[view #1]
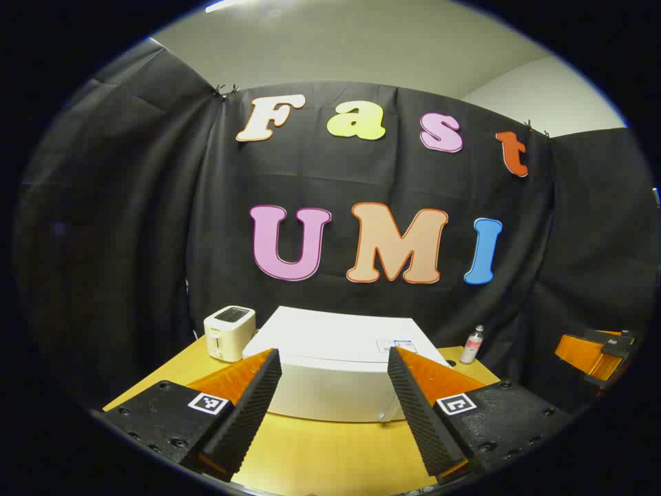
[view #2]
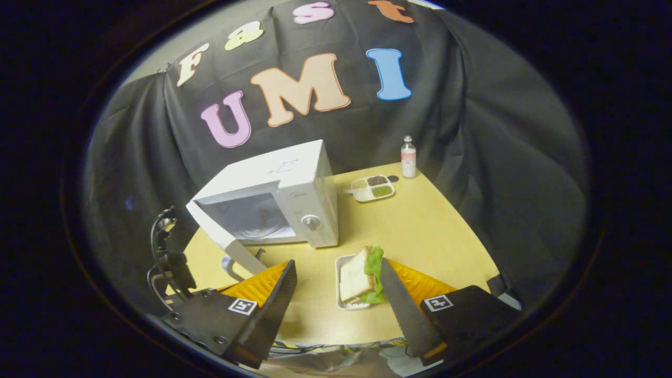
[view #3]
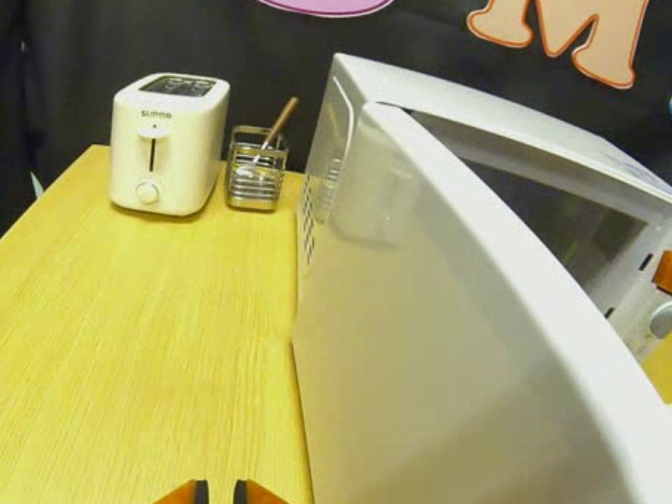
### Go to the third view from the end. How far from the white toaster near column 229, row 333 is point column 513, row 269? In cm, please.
~107.6 centimeters

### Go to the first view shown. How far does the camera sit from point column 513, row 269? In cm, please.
~66.6 centimeters

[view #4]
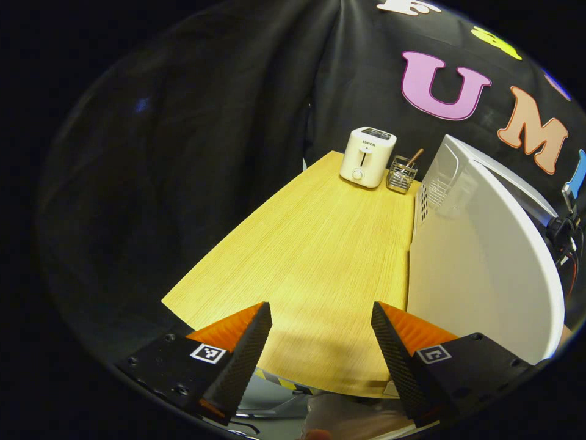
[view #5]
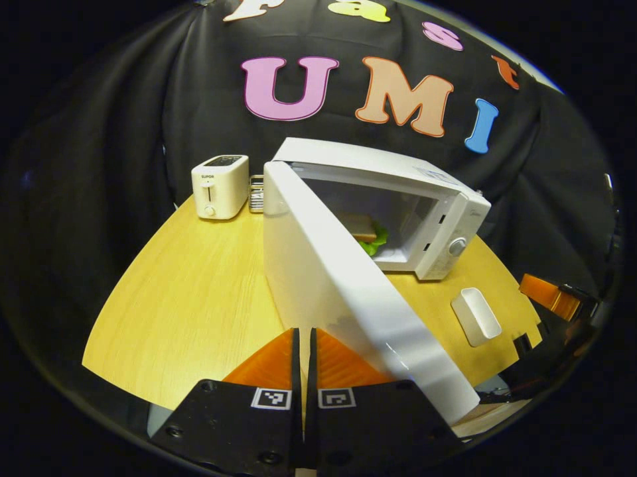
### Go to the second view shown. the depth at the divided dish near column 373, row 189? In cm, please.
~62.9 centimeters

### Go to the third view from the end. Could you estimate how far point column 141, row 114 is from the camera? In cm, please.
~46.9 centimeters

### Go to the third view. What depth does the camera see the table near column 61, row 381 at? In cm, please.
~30.0 centimeters

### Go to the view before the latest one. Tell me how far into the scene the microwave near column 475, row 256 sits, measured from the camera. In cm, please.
~13.3 centimeters

